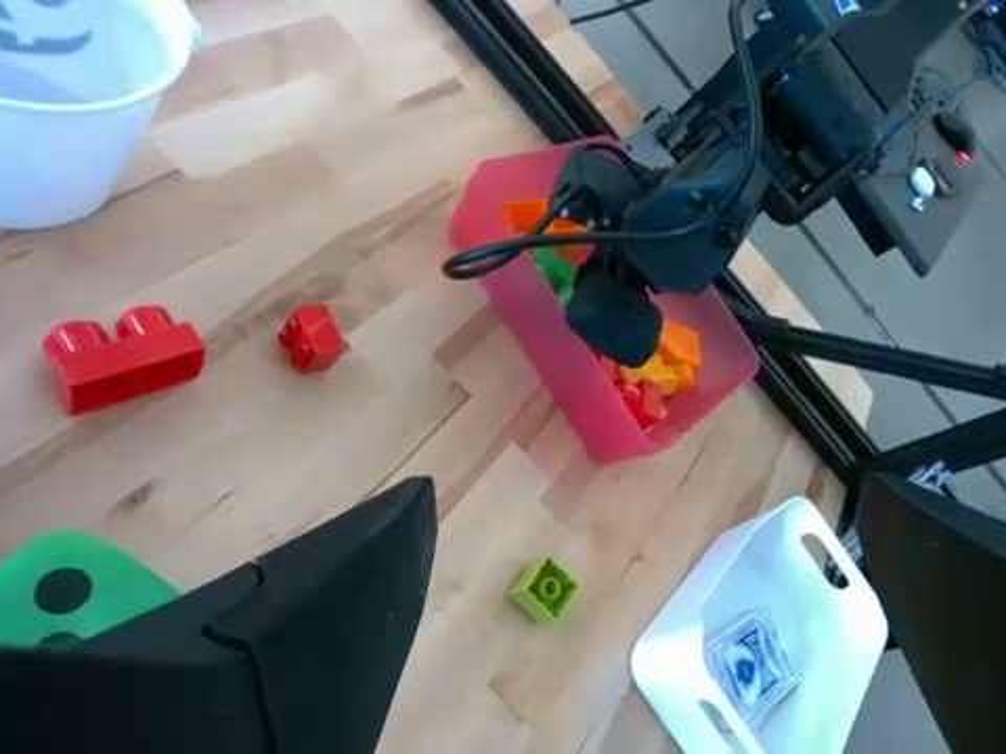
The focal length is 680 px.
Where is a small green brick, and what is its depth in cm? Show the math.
Position in the image: (541, 593)
Endpoints: (524, 571), (564, 611)
Size in the image = √((564 − 524)² + (611 − 571)²) = 57 px
Actual size ≈ 3.9 cm
Depth = focal length × actual size / size in the image = 680 × 3.9 / 57 = 46.5 cm
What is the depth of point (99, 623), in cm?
25.2
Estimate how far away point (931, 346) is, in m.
3.04
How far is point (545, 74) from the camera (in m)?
0.68
